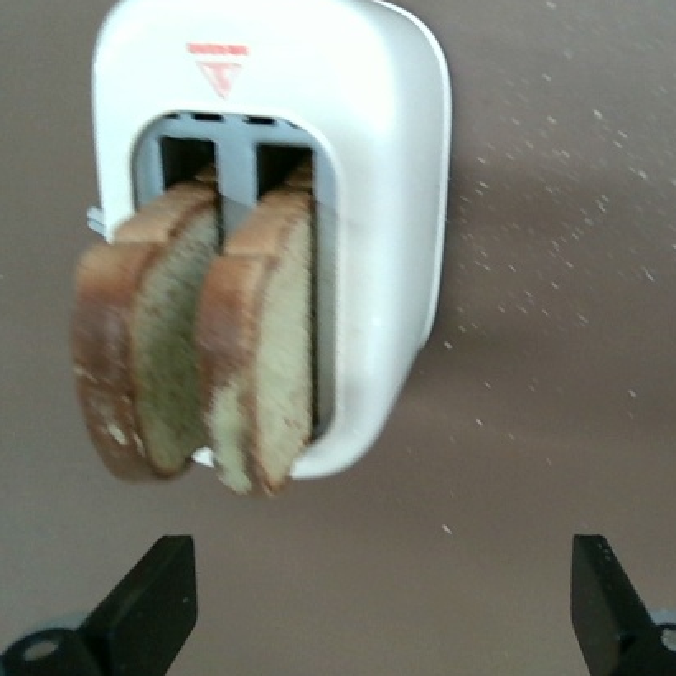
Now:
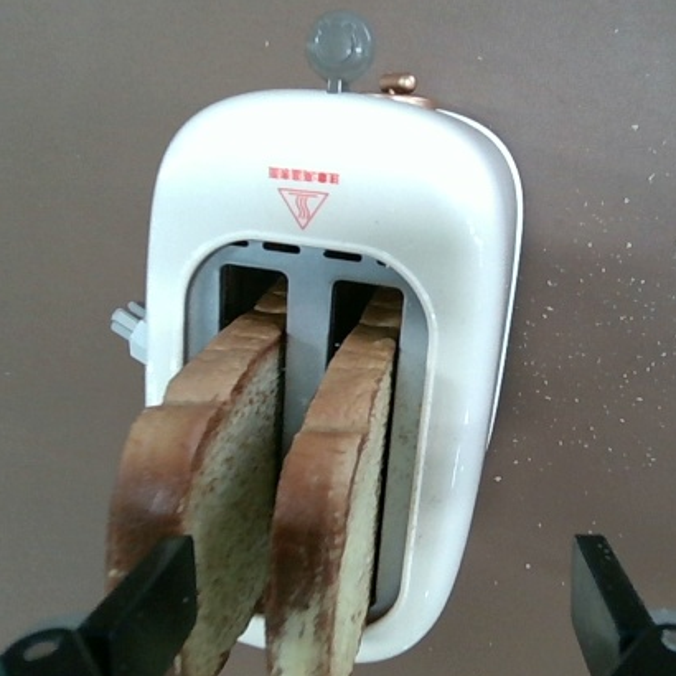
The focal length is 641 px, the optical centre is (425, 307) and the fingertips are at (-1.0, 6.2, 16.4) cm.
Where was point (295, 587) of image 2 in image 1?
[216, 369]
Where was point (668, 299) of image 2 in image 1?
[590, 169]
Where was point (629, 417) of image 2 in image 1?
[560, 282]
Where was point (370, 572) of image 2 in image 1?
[308, 395]
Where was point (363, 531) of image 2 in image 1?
[293, 353]
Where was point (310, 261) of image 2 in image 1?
[233, 127]
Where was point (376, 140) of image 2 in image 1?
[276, 13]
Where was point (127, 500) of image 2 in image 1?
[84, 313]
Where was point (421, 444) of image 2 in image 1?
[338, 281]
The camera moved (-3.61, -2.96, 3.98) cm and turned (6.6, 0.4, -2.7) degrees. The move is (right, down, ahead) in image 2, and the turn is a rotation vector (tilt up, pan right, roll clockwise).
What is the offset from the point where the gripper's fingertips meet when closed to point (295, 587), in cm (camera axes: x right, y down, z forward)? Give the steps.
Match in image 1: (216, 369)
Lens distortion: small
Corrected for the turn = (216, 369) rotated by (-6.6, -0.4, 2.7) degrees = (203, 435)
Shift in y = 435 − 587 = -152 px
Pixels from centre = 435 − 307 = 128 px
Depth = (focal length × move down − pixels from centre × move ahead) ÷ shift = (641 × (-2.96) − 128 × 3.98) ÷ (-152) = (-1897.36 − 509.44) ÷ (-152) = -2406.8 ÷ (-152) = 15.8 cm
Right of the camera = (x − centre x) × depth ÷ focal length = (295 − 425) × 15.8 ÷ 641 = -3.2 cm
Down from the camera = (y − centre y) × depth ÷ focal length = (587 − 307) × 15.8 ÷ 641 = 6.9 cm
Offset = (right, down, depth) − fingertips = (-3.2, 6.9, 15.8) − (-1.0, 6.2, 16.4) = (-2.2, 0.7, -0.6) cm
Between the fingers? maybe
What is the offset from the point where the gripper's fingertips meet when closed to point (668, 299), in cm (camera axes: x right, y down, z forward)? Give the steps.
Match in image 1: (590, 169)
Lens distortion: small
Corrected for the turn = (590, 169) rotated by (-6.6, -0.4, 2.7) degrees = (587, 252)
Shift in x = 587 − 668 = -81 px
Pixels from centre = 587 − 425 = 162 px
Depth = (focal length × move right − pixels from centre × move ahead) ÷ shift = (641 × (-3.61) − 162 × 3.98) ÷ (-81) = (-2314.01 − 644.76) ÷ (-81) = -2958.77 ÷ (-81) = 36.5 cm
Right of the camera = (x − centre x) × depth ÷ focal length = (668 − 425) × 36.5 ÷ 641 = 13.8 cm
Down from the camera = (y − centre y) × depth ÷ focal length = (299 − 307) × 36.5 ÷ 641 = -0.5 cm
Offset = (right, down, depth) − fingertips = (13.8, -0.5, 36.5) − (-1.0, 6.2, 16.4) = (14.8, -6.7, 20.1) cm
Between the fingers? no
